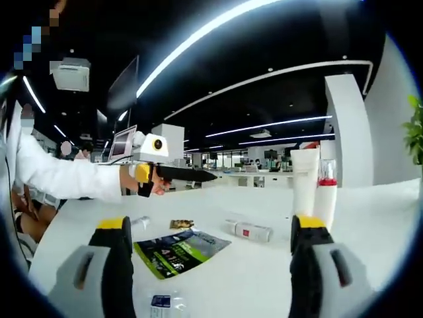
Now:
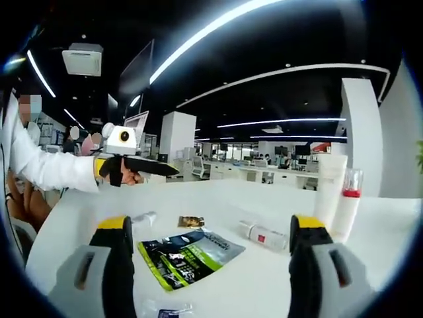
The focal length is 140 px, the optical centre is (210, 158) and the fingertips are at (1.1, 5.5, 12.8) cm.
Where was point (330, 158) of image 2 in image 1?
[302, 153]
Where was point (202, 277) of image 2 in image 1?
[191, 268]
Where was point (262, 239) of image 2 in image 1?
[246, 233]
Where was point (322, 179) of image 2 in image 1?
[296, 174]
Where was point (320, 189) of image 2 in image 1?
[296, 183]
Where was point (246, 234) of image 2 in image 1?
[232, 230]
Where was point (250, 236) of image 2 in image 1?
[236, 231]
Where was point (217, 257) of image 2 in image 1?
[205, 251]
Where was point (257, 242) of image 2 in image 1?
[242, 236]
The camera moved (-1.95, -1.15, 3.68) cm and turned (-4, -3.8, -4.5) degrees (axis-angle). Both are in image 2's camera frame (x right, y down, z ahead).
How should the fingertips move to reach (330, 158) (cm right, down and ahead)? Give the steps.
Same point in image 1: (302, 153)
Lens distortion: too large to triangulate
Estimated depth ~ 17.6 cm
Right of the camera ~ 20.8 cm
Down from the camera ~ 0.1 cm
Offset = (right, down, depth) - fingertips = (20.8, 0.1, 17.6) - (1.1, 5.5, 12.8) = (19.7, -5.4, 4.8) cm
If I closed now, would that point be between the fingertips? no
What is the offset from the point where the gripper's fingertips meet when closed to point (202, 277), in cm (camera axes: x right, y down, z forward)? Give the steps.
Same point in image 1: (191, 268)
Lens distortion: too large to triangulate
Estimated depth ~ 14.1 cm
Right of the camera ~ -1.1 cm
Down from the camera ~ 16.7 cm
Offset = (right, down, depth) - fingertips = (-1.1, 16.7, 14.1) - (1.1, 5.5, 12.8) = (-2.2, 11.2, 1.3) cm
If I closed now, would that point be between the fingertips? no
